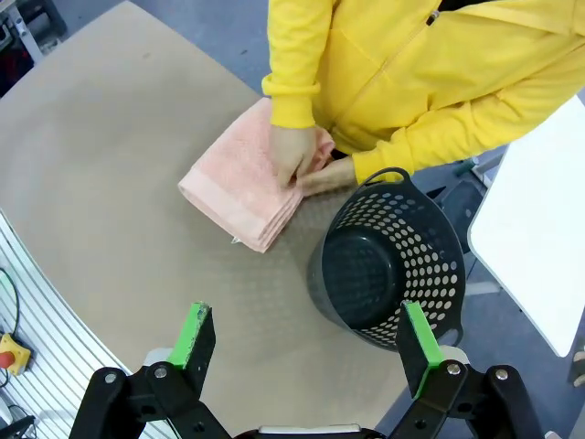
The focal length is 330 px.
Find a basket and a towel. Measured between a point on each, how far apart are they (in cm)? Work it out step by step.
Basket: pixel (388, 265), depth: about 65.8 cm
Towel: pixel (239, 178), depth: about 58.2 cm
Gap across the image: about 33.5 cm
Depth gap = 65.8 - 58.2 = 7.6 cm
Total distance = sqrt(gap across the image^2 + depth gap^2) = sqrt(33.5^2 + 7.6^2) = 34.4 cm
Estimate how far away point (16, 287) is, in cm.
62.3
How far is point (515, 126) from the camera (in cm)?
44.5
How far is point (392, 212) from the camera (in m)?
0.550
